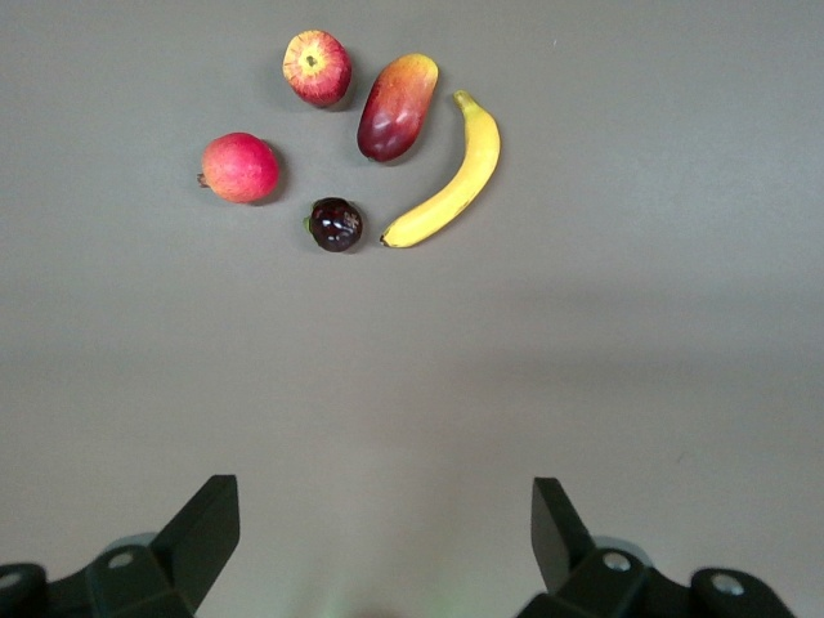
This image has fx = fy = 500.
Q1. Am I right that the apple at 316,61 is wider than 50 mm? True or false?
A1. True.

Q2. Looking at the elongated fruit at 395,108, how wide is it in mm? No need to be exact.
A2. 63 mm.

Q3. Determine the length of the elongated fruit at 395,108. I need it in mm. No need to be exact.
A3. 116 mm.

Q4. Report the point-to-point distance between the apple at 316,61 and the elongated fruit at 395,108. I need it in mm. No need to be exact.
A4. 93 mm.

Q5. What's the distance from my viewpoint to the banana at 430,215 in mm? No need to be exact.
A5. 555 mm.

